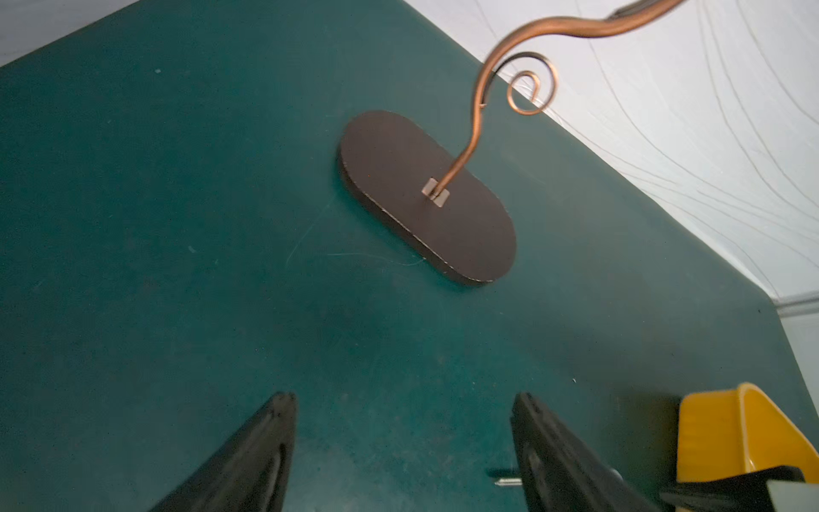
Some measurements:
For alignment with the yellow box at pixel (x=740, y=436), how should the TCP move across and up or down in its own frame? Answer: right by 32.8 cm; down by 19.1 cm
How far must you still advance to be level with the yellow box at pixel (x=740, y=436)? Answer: 11.0 cm
